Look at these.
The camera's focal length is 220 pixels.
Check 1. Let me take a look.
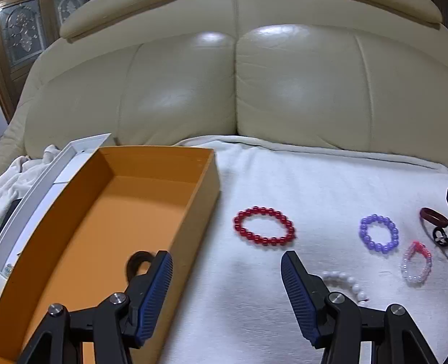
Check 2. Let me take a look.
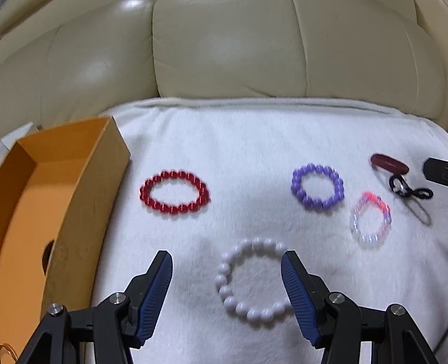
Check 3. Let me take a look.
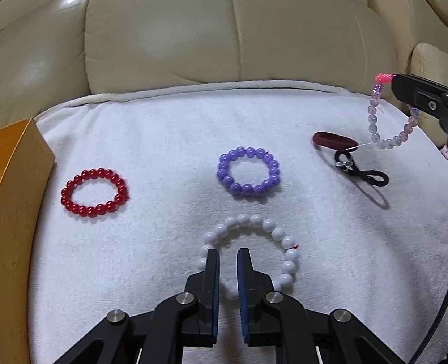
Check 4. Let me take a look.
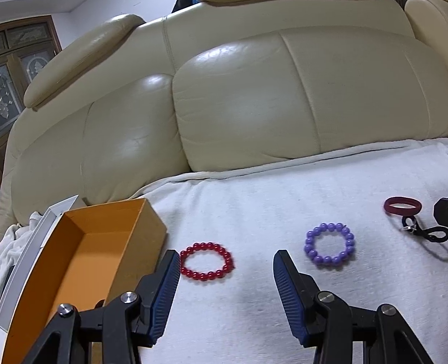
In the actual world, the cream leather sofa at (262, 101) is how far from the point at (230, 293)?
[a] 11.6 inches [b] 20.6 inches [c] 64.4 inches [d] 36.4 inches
a
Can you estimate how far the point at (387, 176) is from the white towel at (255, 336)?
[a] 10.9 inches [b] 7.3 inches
a
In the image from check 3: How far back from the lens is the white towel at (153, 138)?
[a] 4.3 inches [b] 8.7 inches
b
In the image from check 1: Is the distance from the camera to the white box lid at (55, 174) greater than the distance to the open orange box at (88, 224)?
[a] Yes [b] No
a
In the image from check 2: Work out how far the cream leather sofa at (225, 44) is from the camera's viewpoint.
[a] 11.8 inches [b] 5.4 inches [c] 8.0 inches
a
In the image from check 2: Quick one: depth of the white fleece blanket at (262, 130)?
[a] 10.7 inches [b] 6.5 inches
a
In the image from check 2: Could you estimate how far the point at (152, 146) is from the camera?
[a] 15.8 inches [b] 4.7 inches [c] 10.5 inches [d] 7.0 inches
c
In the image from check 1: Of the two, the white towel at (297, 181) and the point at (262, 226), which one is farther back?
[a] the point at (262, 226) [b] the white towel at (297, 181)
b
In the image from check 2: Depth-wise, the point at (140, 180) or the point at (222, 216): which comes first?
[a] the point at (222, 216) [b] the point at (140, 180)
a
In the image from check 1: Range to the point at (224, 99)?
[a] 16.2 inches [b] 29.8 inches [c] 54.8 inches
a
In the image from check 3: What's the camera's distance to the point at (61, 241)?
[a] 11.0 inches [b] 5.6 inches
b
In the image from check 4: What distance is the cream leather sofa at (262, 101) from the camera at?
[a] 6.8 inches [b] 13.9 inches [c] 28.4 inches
b
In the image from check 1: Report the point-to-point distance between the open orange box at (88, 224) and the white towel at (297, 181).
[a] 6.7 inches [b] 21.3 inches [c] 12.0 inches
c
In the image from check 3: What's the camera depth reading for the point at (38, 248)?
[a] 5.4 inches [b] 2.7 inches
a
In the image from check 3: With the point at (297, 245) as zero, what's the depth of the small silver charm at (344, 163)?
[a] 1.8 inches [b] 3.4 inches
a
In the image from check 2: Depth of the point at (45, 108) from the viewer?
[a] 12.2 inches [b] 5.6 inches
a
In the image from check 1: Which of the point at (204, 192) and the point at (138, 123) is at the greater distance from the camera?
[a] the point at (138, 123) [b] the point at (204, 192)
a
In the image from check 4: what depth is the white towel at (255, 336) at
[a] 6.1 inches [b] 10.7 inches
a
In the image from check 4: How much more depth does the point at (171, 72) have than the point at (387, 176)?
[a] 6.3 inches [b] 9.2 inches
b
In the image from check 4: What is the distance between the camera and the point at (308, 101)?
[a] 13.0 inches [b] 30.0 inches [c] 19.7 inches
a
